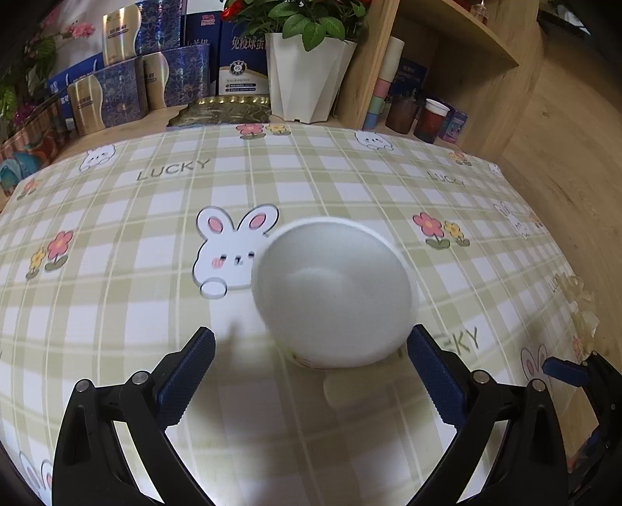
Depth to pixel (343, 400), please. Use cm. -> About 12.7 cm from the camera.
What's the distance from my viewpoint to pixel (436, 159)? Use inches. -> Pixel (436, 159) sits about 15.3 in away.
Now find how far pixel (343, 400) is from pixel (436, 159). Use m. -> The distance is about 0.445 m.
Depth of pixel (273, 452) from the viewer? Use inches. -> Depth: 4.0 in.
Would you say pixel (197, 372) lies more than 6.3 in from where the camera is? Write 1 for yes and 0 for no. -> 0
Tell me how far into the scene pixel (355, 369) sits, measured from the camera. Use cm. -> About 14.1 cm.
